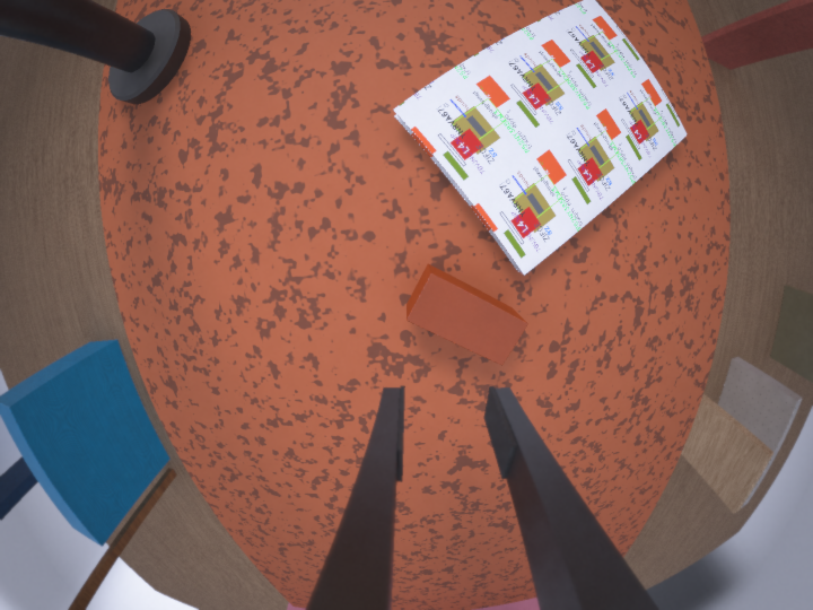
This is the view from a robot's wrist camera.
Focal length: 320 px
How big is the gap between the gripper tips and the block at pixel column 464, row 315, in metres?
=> Around 0.079m
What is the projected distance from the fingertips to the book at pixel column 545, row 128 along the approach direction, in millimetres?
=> Around 102mm
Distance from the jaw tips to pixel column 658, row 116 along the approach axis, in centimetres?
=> Around 10.4cm
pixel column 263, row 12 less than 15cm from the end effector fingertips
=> No
